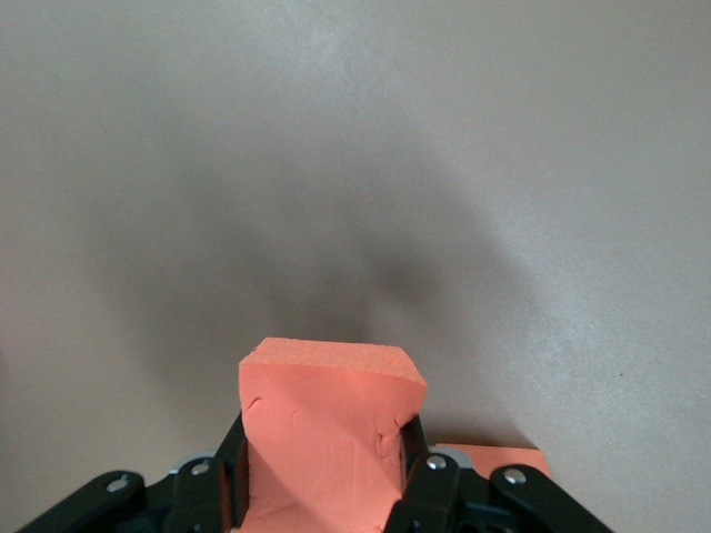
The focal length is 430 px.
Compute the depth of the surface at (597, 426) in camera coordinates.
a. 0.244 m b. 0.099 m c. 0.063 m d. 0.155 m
a.

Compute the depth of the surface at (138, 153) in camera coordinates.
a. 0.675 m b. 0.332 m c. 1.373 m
b.

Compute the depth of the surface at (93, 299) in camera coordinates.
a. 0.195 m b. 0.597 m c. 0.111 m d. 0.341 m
d.

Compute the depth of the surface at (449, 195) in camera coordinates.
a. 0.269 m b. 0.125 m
a.

